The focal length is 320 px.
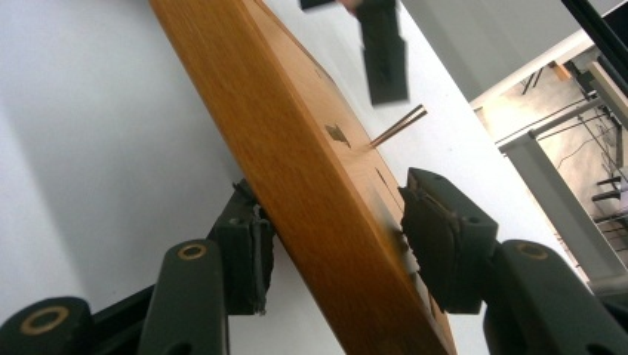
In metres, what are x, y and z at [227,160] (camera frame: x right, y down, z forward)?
(-0.048, -0.009, 0.179)

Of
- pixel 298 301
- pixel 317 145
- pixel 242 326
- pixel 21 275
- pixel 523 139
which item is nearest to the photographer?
pixel 317 145

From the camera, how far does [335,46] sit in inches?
11.80

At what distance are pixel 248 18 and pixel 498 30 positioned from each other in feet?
5.810

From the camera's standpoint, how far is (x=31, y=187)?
0.404 ft

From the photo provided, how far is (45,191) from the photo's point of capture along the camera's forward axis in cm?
12.5

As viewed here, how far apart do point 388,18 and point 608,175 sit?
15.817ft

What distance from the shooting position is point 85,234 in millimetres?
126

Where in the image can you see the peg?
[399,124]

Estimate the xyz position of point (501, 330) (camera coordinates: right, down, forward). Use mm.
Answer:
(39, 32, 65)

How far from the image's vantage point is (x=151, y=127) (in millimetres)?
162

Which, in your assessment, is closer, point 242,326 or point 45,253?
point 45,253

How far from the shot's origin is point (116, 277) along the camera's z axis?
12.6 centimetres

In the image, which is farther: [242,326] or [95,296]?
[242,326]

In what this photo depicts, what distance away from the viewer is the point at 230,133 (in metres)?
0.075

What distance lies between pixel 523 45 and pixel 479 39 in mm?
192

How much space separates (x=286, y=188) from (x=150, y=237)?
0.096 meters

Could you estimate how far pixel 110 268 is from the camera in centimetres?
12.6
